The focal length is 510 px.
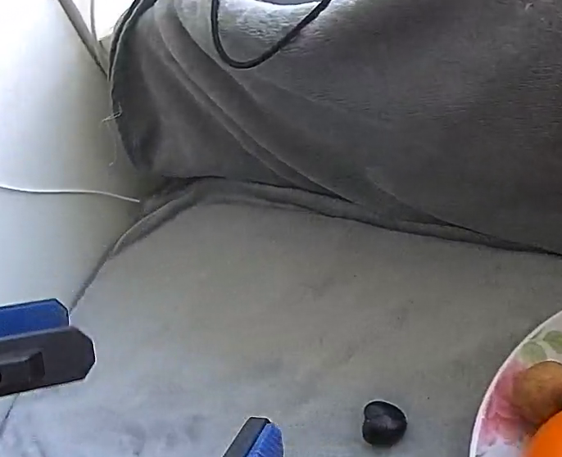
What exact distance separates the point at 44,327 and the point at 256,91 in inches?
8.06

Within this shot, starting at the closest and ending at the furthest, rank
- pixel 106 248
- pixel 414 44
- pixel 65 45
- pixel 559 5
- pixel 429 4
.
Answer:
pixel 559 5
pixel 429 4
pixel 414 44
pixel 65 45
pixel 106 248

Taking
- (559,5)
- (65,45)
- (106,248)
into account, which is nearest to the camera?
(559,5)

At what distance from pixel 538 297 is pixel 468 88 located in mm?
132

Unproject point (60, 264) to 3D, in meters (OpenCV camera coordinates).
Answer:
(-0.239, 0.030, 0.502)

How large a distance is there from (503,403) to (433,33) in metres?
0.176

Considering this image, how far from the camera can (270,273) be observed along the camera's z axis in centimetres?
38.8

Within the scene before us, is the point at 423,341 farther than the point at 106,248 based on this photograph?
No

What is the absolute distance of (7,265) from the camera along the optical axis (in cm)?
45.8

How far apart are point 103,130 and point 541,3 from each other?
1.483ft

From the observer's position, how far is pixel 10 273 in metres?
0.460

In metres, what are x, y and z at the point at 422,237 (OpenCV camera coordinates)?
(0.097, 0.006, 0.340)

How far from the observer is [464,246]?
31.7cm

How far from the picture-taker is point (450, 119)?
0.236m

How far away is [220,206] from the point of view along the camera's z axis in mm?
486

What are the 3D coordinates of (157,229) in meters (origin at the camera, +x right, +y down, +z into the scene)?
(-0.129, -0.001, 0.514)

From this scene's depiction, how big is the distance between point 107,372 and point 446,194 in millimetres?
307

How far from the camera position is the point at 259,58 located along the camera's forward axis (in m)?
0.266

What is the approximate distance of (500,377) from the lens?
0.212m

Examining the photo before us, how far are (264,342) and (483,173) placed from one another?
18.4cm

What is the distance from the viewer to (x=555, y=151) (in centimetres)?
21.5

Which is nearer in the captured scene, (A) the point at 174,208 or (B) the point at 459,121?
(B) the point at 459,121

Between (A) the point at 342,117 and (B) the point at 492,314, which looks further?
(A) the point at 342,117
